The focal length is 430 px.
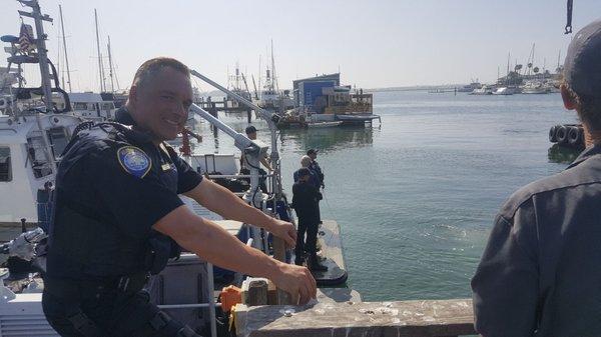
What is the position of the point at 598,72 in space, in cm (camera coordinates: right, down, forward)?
(82, -27, 119)

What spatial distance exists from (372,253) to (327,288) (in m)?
2.94

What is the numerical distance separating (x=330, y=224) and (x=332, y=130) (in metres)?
39.3

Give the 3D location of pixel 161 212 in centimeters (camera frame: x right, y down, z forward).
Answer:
(-59, 19, 183)

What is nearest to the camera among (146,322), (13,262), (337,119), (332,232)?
(146,322)

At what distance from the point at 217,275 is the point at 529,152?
98.7 ft

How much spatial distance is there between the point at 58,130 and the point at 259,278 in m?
8.49

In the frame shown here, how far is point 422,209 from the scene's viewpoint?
15.6 meters

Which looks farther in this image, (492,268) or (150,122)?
(150,122)

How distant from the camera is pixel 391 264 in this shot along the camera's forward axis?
10656 millimetres

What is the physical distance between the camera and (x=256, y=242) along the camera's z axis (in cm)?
596

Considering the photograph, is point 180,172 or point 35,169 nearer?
point 180,172

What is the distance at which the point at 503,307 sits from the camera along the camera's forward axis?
121 centimetres

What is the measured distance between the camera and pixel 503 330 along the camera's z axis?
48.4 inches

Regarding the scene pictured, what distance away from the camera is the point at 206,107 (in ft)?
245

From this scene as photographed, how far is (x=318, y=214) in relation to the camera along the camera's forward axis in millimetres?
8883

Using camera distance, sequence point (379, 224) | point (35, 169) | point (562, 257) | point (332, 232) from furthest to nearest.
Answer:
point (379, 224), point (332, 232), point (35, 169), point (562, 257)

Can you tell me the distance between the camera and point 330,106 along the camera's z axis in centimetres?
5659

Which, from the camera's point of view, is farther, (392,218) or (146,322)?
(392,218)

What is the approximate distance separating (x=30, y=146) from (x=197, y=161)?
13.7 feet

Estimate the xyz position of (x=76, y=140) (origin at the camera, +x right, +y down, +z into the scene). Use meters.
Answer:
(-1.07, -0.13, 2.06)

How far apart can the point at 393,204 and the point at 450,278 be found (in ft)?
23.2

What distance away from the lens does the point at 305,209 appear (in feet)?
28.5
